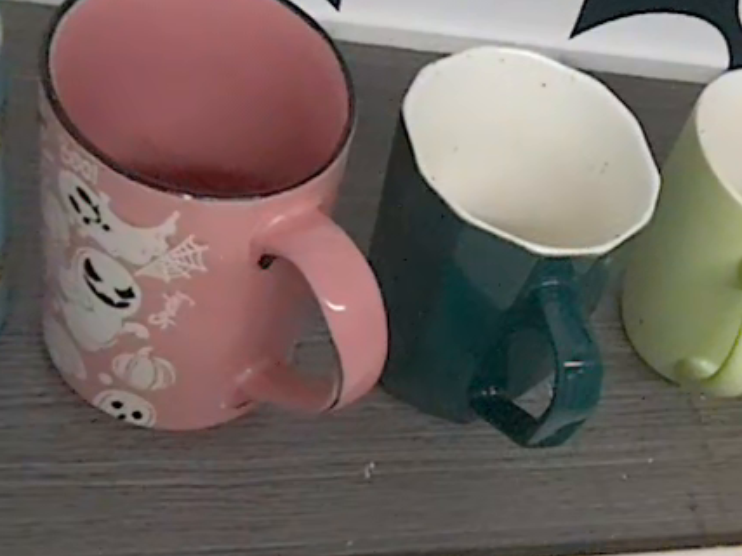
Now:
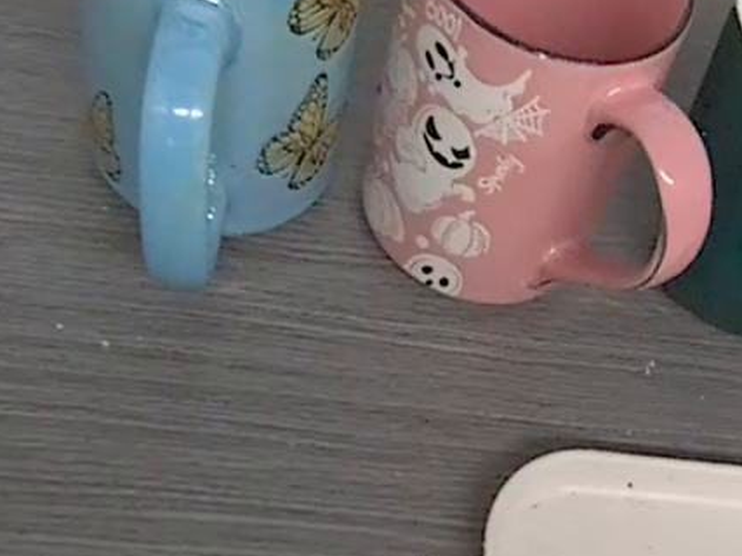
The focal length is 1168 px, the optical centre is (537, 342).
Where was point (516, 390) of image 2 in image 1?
[227, 516]
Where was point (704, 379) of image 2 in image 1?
[428, 473]
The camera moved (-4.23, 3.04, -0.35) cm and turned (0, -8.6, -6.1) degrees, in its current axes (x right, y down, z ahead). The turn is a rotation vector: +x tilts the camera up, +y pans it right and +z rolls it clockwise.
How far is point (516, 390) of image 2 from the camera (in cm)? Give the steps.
In image 1: (227, 516)
Lens distortion: small, but non-square pixels can throw off triangulation
Depth by eye ≈ 40.3 cm
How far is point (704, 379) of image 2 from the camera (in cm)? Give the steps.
In image 1: (428, 473)
Lens distortion: small, but non-square pixels can throw off triangulation
Depth by eye ≈ 42.8 cm
